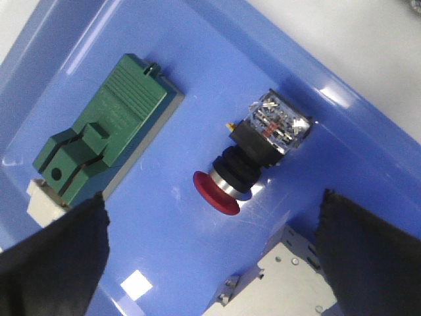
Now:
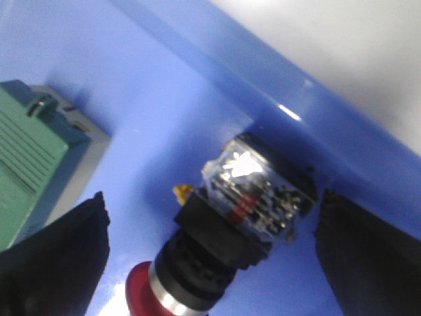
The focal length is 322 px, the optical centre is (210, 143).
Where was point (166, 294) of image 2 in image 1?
[221, 180]
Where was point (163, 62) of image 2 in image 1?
[223, 48]
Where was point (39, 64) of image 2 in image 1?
[140, 46]
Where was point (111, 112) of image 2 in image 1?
[185, 79]
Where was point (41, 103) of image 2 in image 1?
[151, 68]
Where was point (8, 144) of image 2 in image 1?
[128, 90]
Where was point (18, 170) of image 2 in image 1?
[133, 107]
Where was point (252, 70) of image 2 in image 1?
[282, 52]
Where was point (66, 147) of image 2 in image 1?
[166, 93]
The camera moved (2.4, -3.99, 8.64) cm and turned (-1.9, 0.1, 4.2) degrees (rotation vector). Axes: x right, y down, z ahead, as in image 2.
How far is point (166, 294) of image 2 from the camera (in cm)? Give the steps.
Match in image 1: (221, 180)
Lens distortion: small
With the camera's turn undone = (221, 180) rotated by (1.9, -0.1, -4.2) degrees = (223, 168)
Shift in y = 168 − 294 = -126 px
Pixels from centre = 168 − 143 = 25 px
Depth = (focal length × move down − pixels from centre × move ahead) ÷ shift = (322 × (-3.99) − 25 × 8.64) ÷ (-126) = (-1284.78 − 216) ÷ (-126) = -1500.78 ÷ (-126) = 11.9 cm
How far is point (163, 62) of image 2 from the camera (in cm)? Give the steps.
Match in image 1: (223, 48)
Lens distortion: small
With the camera's turn undone = (223, 48) rotated by (1.9, -0.1, -4.2) degrees = (215, 36)
Shift in x = 215 − 163 = 52 px
Pixels from centre = 215 − 210 = 5 px
Depth = (focal length × move right − pixels from centre × move ahead) ÷ shift = (322 × 2.4 − 5 × 8.64) ÷ 52 = (772.8 − 43.2) ÷ 52 = 729.6 ÷ 52 = 14.0 cm
